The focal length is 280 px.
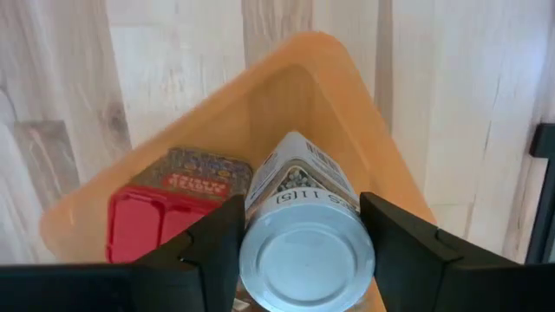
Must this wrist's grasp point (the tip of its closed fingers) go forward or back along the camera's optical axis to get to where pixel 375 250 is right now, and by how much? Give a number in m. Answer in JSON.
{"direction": "back", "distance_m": 0.019}

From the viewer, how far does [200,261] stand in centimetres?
6.0

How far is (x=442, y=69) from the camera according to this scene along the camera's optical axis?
20.1 centimetres

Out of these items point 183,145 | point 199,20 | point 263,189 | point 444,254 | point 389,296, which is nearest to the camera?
point 444,254

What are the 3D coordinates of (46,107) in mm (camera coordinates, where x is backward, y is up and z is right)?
(-195, 36, -164)

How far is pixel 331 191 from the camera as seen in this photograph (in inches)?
4.16

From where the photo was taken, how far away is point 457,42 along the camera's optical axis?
19.7 centimetres

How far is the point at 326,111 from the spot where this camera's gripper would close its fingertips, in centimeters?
11.2

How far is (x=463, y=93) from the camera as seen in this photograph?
207 millimetres

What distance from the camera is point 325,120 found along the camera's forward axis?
0.679ft

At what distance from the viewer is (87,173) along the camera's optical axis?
0.21 m

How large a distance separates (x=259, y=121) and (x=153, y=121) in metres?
0.08

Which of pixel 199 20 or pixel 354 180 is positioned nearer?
pixel 199 20

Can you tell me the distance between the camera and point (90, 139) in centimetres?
20.2

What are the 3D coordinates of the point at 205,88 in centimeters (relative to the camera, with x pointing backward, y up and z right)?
(-19.7, 4.9, -5.2)

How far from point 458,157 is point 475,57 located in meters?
0.07

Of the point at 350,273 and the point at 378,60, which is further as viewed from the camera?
the point at 378,60

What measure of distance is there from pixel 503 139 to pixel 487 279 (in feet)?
0.73

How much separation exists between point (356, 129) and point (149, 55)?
0.509 ft

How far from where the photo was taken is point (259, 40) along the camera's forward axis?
190 millimetres

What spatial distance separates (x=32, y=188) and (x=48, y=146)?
0.04m

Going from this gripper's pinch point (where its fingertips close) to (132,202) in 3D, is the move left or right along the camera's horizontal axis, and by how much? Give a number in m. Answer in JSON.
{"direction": "left", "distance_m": 0.078}

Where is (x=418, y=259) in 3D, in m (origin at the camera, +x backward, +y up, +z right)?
(-0.069, -0.025, 0.034)

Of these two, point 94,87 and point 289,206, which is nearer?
point 289,206

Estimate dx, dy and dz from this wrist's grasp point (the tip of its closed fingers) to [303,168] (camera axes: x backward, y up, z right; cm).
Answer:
(-0.6, 1.5, 0.0)

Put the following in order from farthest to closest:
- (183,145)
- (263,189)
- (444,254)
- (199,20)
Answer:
(183,145) > (199,20) > (263,189) > (444,254)

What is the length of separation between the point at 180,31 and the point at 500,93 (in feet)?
0.77
